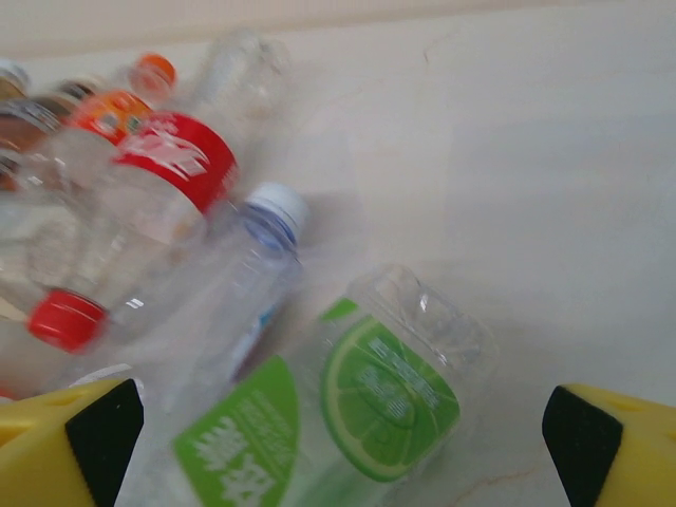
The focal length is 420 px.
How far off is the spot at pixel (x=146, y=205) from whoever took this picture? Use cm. 20.2 cm or so.
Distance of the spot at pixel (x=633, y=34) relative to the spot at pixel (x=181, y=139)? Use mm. I'd say 349 mm.
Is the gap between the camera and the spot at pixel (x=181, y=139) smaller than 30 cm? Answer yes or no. yes
